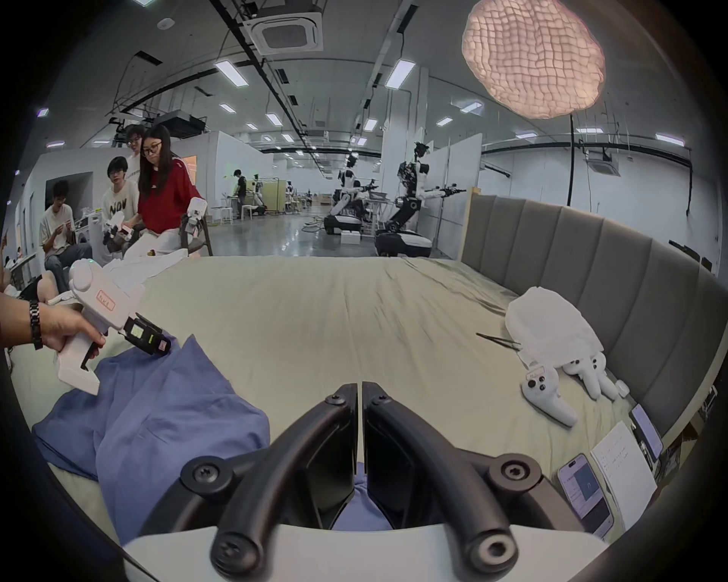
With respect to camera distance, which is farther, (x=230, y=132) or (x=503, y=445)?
(x=230, y=132)

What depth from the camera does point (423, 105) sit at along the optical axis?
4.383 m

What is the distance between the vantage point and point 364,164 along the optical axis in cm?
626.4

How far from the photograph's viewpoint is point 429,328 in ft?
1.489

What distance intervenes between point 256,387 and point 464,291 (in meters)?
0.618

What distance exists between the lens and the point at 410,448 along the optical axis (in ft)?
0.188

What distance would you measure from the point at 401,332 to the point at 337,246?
9.586 feet

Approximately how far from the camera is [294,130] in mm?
5743

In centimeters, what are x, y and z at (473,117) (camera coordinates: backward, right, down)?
(-532.1, 384.6, -617.9)

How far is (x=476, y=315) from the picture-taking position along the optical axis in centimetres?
51.8

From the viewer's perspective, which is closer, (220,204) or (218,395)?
(218,395)

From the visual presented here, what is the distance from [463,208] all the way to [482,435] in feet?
9.230

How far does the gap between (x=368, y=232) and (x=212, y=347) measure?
392.4 cm

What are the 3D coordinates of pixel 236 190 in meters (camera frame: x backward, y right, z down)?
(-5.300, -3.839, -3.041)

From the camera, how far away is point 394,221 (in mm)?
2555

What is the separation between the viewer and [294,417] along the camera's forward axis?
0.235 meters

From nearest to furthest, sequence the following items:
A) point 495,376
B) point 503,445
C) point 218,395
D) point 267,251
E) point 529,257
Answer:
point 503,445 < point 218,395 < point 495,376 < point 529,257 < point 267,251

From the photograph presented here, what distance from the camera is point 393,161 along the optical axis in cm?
514.4

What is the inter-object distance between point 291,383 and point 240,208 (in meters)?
6.717

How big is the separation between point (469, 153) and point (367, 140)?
5279 mm

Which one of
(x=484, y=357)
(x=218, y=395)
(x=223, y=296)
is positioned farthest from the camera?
(x=223, y=296)

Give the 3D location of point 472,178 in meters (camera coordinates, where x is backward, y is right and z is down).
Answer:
(-2.173, 1.315, -1.379)

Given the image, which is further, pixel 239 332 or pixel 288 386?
pixel 239 332
